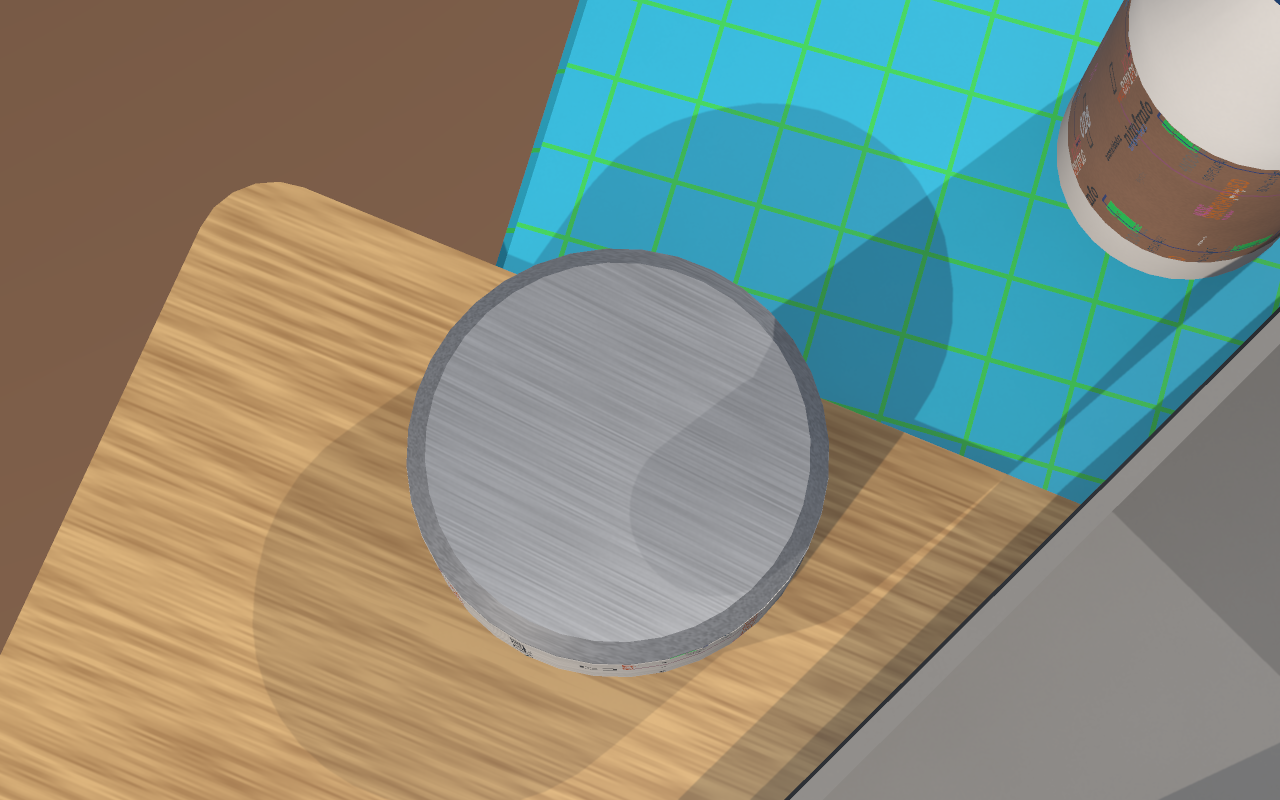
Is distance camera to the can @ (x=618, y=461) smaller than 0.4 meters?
No.
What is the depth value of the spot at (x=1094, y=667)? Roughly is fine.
0.53 meters or so.
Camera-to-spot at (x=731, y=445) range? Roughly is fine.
It's about 0.51 meters away.
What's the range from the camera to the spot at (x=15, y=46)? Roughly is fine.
I'd estimate 1.40 meters.
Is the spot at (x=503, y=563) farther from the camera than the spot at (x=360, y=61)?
No.
